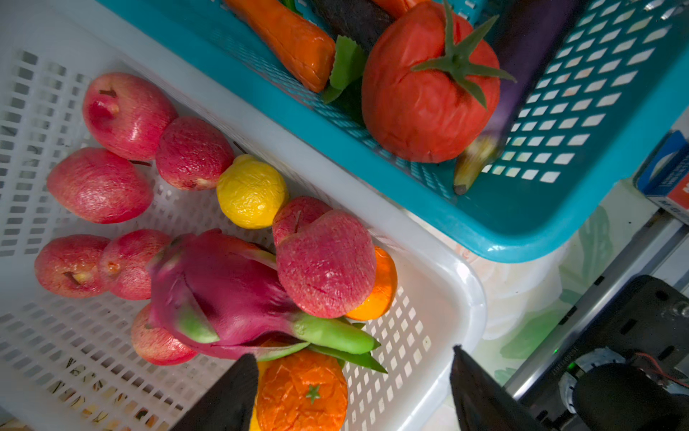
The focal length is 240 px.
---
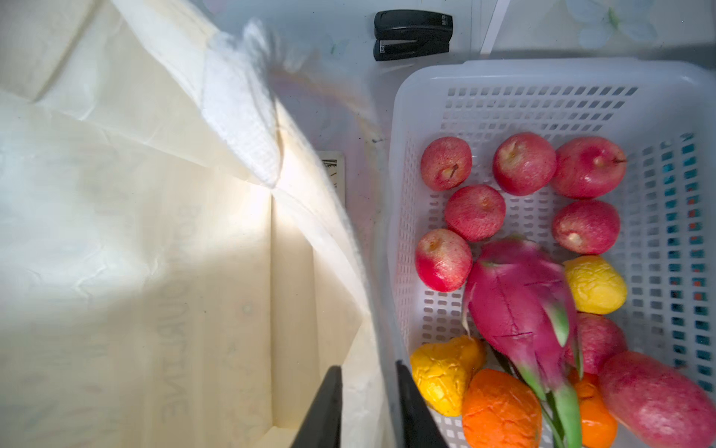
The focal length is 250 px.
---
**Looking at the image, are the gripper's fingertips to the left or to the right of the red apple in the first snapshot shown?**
Right.

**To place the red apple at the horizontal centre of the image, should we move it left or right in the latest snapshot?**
Left.

